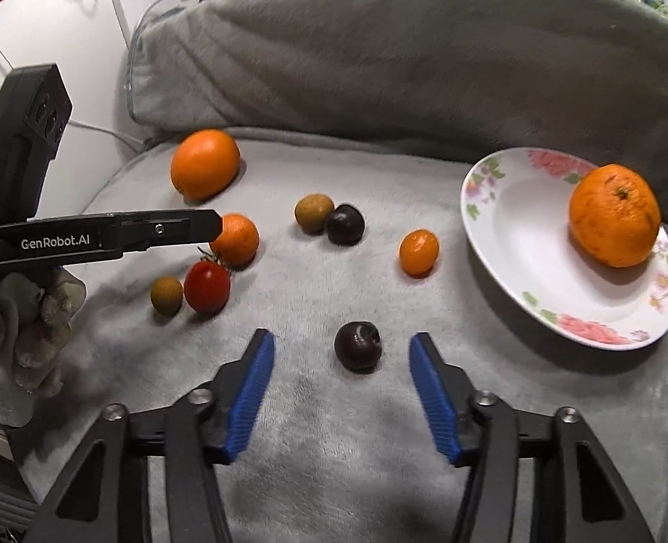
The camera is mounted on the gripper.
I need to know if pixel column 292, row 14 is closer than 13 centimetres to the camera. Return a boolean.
False
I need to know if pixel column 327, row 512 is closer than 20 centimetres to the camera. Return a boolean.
True
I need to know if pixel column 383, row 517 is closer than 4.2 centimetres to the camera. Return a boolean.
False
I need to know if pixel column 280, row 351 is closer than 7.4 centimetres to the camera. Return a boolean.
False
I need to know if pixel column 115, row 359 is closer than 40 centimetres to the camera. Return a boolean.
True
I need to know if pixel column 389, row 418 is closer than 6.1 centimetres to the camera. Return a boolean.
False
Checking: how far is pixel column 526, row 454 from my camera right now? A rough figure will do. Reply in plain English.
6 centimetres from the camera.
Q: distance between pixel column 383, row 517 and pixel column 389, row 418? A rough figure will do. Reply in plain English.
Close to 5 centimetres.
